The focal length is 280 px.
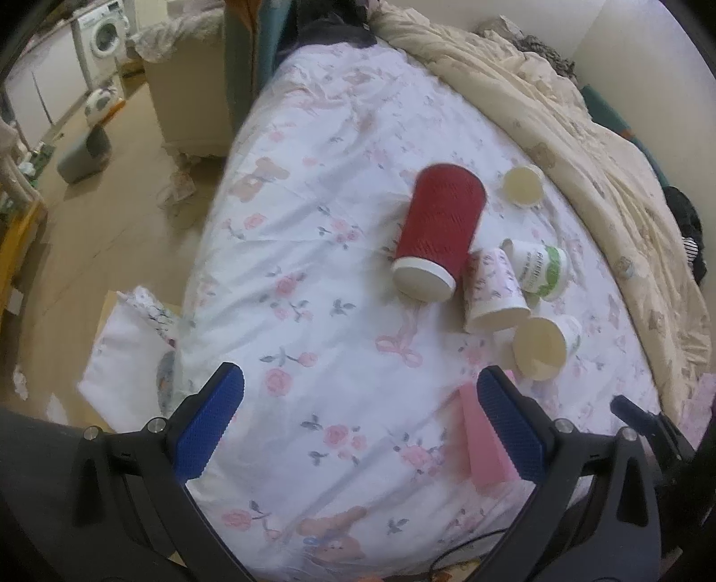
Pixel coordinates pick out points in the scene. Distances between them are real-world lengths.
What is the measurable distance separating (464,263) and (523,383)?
0.156m

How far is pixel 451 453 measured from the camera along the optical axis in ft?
0.682

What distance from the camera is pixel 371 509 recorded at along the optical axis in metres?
0.165

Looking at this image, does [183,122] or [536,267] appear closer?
[536,267]

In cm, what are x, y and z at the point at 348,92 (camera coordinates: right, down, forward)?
(-1.9, -33.0, 38.1)

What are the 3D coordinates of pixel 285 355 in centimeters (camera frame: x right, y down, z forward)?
(-5.6, 5.2, 20.1)

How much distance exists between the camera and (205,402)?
0.078m

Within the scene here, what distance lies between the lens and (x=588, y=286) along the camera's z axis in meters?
0.353

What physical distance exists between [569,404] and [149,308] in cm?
75.8

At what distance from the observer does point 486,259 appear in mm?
250

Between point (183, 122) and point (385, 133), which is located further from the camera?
point (183, 122)

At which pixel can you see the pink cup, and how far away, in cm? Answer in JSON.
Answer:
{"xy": [481, 440], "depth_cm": 19.6}

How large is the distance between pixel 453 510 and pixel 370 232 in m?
0.290

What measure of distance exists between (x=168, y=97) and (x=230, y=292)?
2.472 ft

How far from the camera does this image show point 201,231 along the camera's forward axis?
28.86 inches

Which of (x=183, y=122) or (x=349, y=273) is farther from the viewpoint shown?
(x=183, y=122)

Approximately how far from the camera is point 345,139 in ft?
1.062

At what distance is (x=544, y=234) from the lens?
381mm

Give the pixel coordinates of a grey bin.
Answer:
(85, 151)
